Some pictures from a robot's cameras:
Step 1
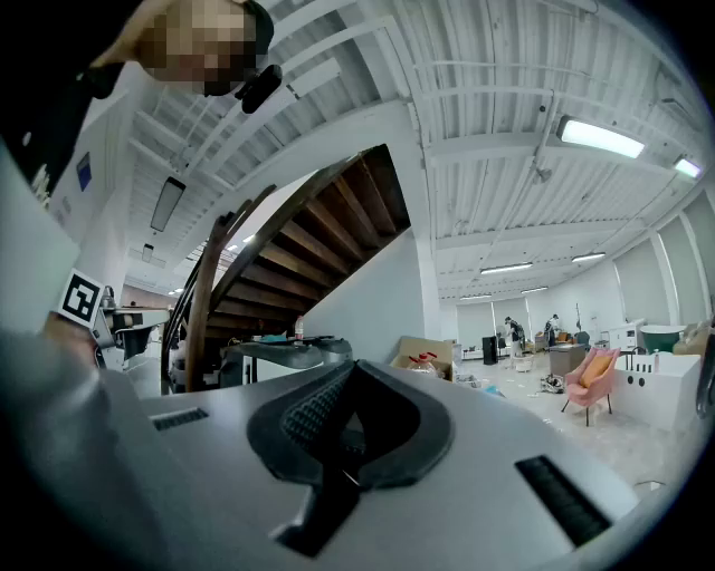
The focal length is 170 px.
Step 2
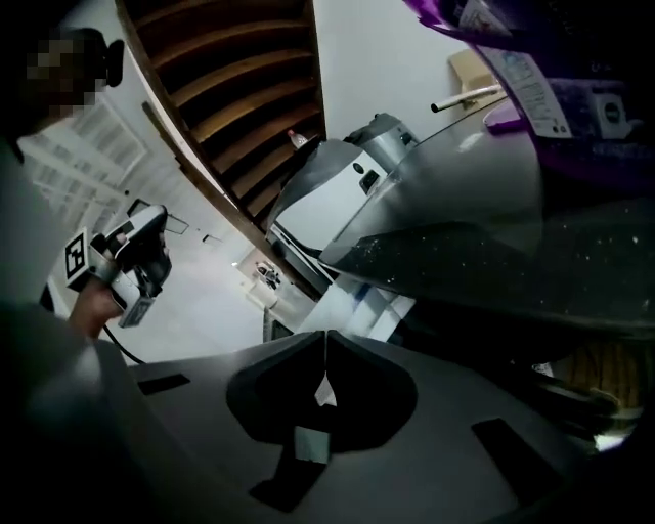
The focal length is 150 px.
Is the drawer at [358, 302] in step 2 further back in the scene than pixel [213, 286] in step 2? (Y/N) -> N
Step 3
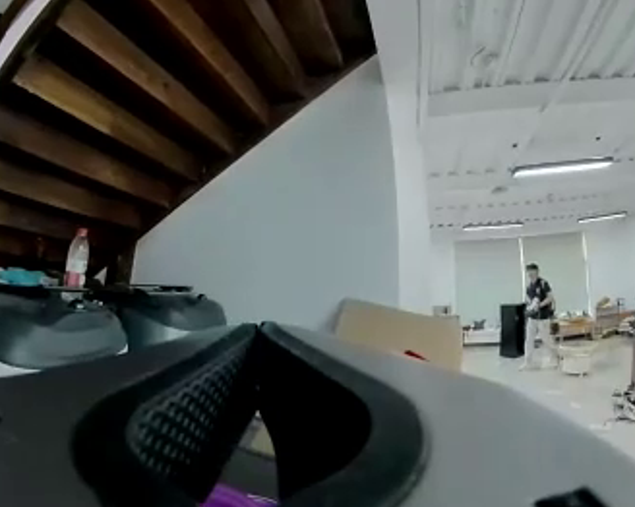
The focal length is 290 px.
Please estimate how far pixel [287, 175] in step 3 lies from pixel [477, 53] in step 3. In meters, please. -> around 1.48 m
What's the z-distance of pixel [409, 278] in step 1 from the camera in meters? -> around 1.99 m
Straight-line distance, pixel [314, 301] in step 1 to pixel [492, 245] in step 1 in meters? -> around 2.88 m
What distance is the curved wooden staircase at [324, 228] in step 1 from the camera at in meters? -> around 1.47 m
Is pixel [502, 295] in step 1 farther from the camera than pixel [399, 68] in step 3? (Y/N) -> Y
